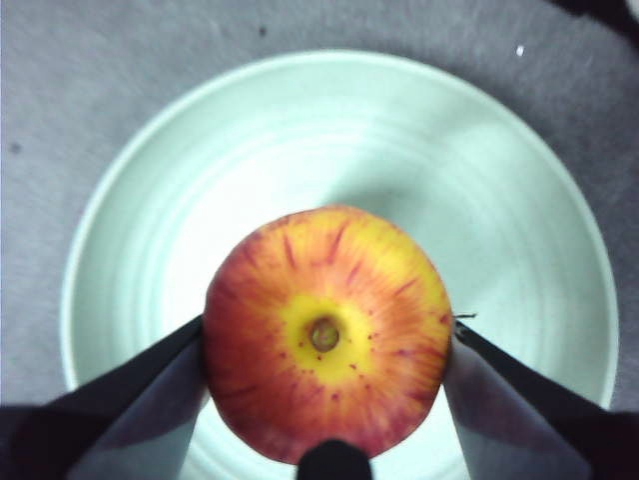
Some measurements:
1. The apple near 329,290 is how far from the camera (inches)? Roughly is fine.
Around 4 inches.
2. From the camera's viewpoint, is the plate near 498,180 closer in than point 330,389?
no
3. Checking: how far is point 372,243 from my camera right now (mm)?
That's 110 millimetres.
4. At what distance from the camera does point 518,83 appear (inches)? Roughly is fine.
Depth: 7 inches.
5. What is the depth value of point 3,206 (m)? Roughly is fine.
It's about 0.20 metres away.
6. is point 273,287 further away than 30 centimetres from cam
no
